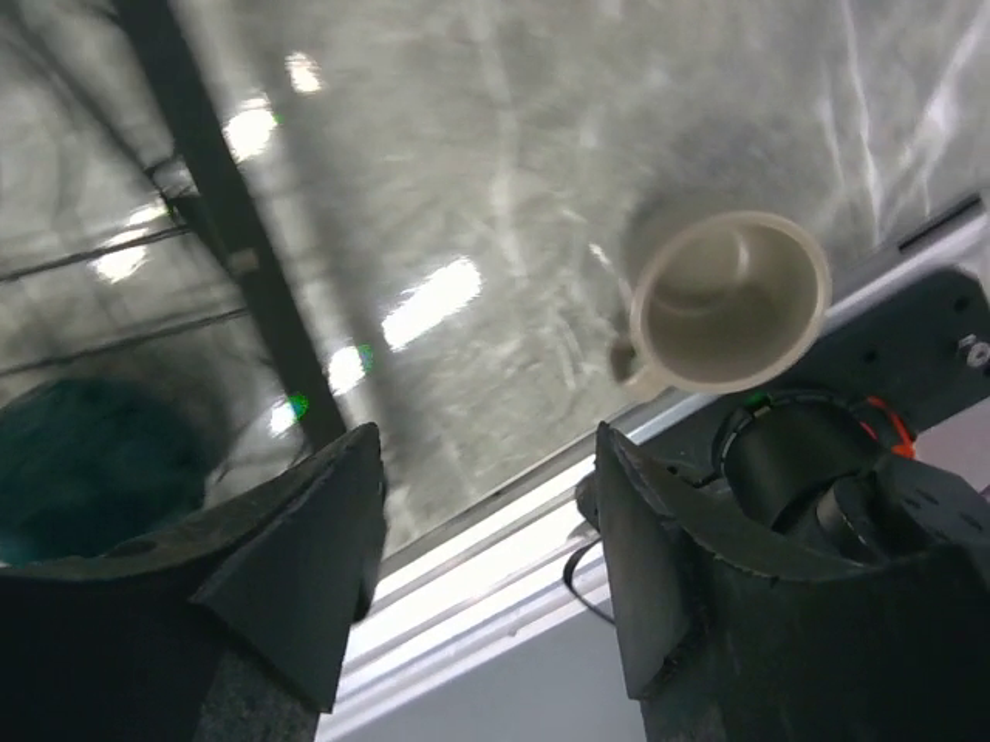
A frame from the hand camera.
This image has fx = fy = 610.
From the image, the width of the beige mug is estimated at 6.7 cm.
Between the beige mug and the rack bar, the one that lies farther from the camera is the beige mug.
